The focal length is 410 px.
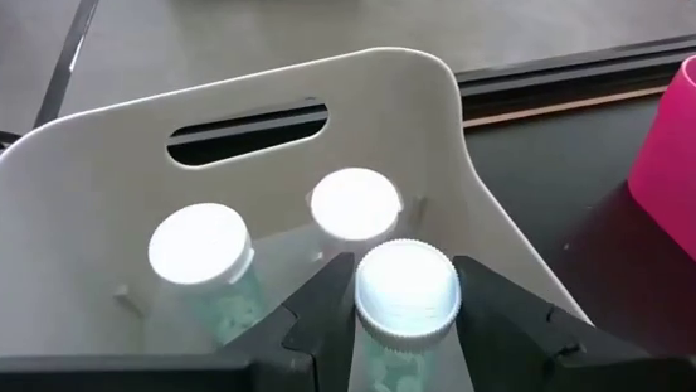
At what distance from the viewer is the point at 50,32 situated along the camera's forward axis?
219.4cm

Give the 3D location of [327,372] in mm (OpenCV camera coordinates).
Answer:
(-3, 30, 68)

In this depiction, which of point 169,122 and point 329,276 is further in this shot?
point 169,122

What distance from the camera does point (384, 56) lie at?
146 mm

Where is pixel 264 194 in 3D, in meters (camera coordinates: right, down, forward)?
(-0.034, 0.000, 0.171)

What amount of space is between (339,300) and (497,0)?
2.489 m

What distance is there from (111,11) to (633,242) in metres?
2.758

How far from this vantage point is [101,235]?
156 millimetres

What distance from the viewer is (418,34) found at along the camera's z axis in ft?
6.453

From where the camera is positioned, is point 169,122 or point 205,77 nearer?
point 169,122

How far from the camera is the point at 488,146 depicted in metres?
0.253

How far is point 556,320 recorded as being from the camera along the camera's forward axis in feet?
0.218

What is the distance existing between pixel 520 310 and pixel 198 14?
2.532 m

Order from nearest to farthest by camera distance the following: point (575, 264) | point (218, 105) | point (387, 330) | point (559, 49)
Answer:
point (387, 330) → point (218, 105) → point (575, 264) → point (559, 49)

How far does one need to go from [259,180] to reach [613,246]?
7.08 inches

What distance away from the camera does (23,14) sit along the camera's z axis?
2331 millimetres

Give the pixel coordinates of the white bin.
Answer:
[441,121]

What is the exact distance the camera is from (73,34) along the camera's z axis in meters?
2.168

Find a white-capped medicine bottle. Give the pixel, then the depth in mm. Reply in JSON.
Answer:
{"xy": [403, 300], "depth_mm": 90}
